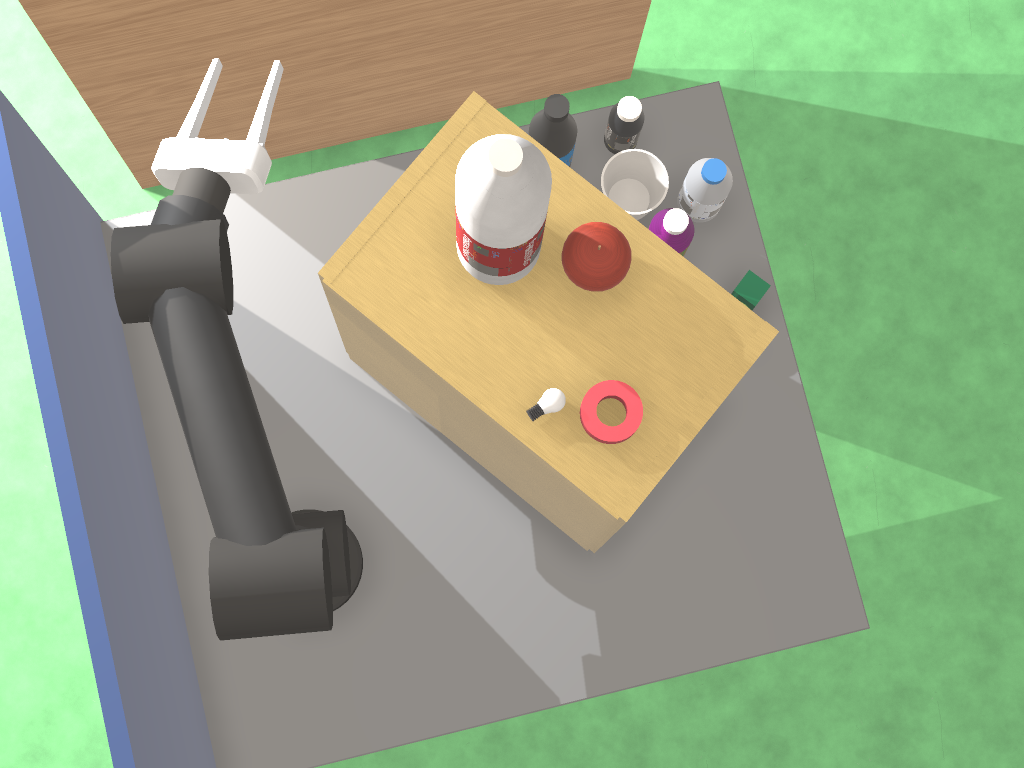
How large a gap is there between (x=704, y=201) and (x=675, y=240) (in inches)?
2.93

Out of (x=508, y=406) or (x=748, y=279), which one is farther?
(x=748, y=279)

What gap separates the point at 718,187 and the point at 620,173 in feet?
0.504

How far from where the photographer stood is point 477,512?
2203 mm

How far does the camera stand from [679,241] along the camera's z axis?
2145 millimetres

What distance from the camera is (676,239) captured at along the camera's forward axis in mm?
2140

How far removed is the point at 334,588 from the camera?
6.625 feet

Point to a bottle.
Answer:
(624, 125)

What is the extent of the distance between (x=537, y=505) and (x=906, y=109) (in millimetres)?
1266

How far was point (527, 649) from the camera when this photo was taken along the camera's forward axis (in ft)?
7.138

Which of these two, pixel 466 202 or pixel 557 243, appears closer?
pixel 466 202

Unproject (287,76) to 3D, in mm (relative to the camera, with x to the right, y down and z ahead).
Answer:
(-339, -464, 2622)

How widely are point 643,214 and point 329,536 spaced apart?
57.7 centimetres

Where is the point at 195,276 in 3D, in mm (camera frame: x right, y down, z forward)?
(-320, -109, 1754)

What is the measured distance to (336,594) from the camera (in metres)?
2.035

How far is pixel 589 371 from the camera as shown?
5.863ft

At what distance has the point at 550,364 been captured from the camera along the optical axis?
1.787 meters

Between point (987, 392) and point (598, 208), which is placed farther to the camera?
point (987, 392)

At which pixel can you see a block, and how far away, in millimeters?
[750,290], 2225 millimeters
